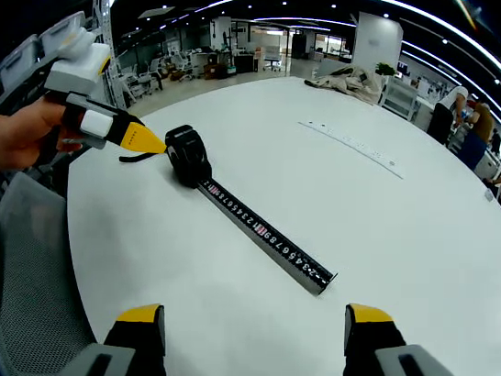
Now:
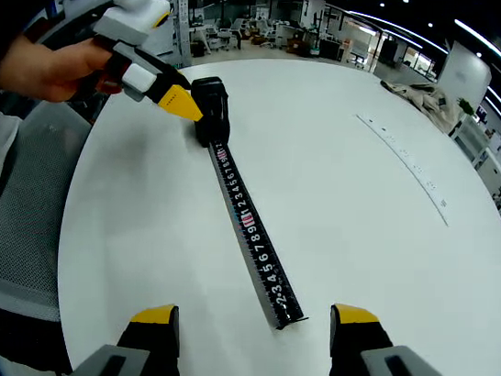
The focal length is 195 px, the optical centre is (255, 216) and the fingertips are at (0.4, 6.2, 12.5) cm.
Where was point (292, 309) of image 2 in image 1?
[323, 274]
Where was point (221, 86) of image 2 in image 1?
[194, 133]
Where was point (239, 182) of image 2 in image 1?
[240, 205]
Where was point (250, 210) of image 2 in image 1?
[259, 222]
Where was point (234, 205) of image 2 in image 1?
[245, 224]
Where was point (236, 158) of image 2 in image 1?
[225, 189]
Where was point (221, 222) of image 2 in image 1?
[240, 240]
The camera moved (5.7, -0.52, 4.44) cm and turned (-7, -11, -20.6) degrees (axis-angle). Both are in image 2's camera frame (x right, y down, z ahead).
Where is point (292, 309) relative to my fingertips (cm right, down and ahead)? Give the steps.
In image 1: (323, 274)
Lens distortion: small
Without the rotation = (323, 274) rotated by (7, 11, 20.6) degrees = (342, 280)
Parallax in x = 342 − 292 = 50 px
Pixels from centre = 342 − 255 = 87 px
Depth = (focal length × move right − pixels from centre × move ahead) / parallax = (195 × 5.7 − 87 × 4.44) / 50 = (1111.5 − 386.28) / 50 = 725.22 / 50 = 14.5 cm
Right of the camera ≈ 3.0 cm
Down from the camera ≈ 7.6 cm
From the fingertips = (right, down, depth) − fingertips = (3.0, 7.6, 14.5) − (0.4, 6.2, 12.5) = (2.6, 1.4, 2.0) cm
Between the fingers? no
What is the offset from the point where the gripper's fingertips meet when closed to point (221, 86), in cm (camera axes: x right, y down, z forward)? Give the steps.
In image 1: (194, 133)
Lens distortion: too large to triangulate
Depth by eye ≈ 20.3 cm
Right of the camera ≈ -4.3 cm
Down from the camera ≈ -16.3 cm
From the fingertips = (right, down, depth) − fingertips = (-4.3, -16.3, 20.3) − (0.4, 6.2, 12.5) = (-4.7, -22.5, 7.8) cm
Between the fingers? no
